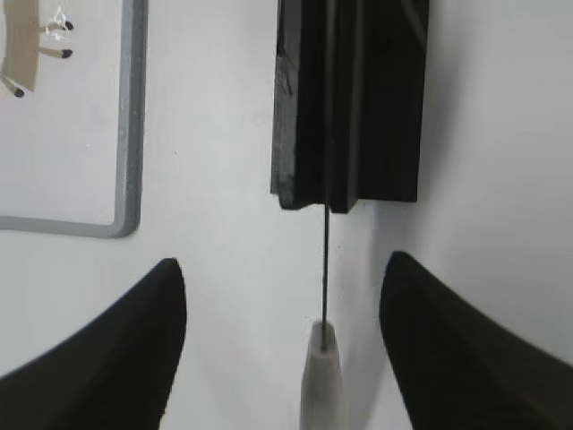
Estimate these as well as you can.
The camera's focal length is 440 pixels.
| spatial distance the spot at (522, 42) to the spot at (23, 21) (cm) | 28 |
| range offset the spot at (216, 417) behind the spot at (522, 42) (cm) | 4 |
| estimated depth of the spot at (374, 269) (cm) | 24 |
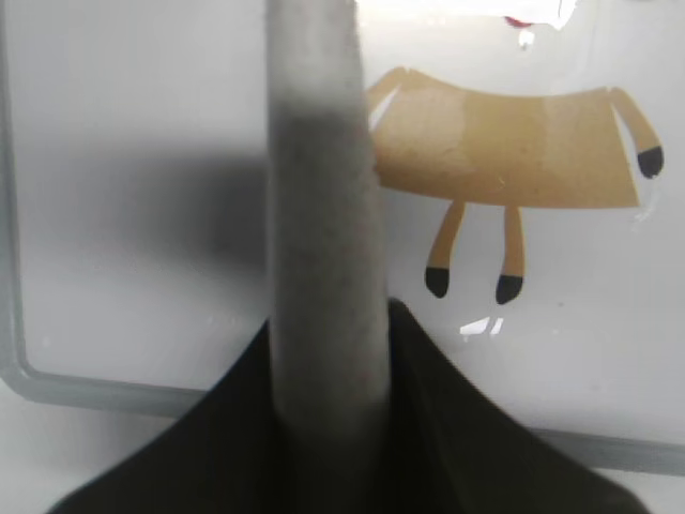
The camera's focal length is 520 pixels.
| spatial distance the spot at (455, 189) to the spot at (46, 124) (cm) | 9 |
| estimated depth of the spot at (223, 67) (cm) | 11 |
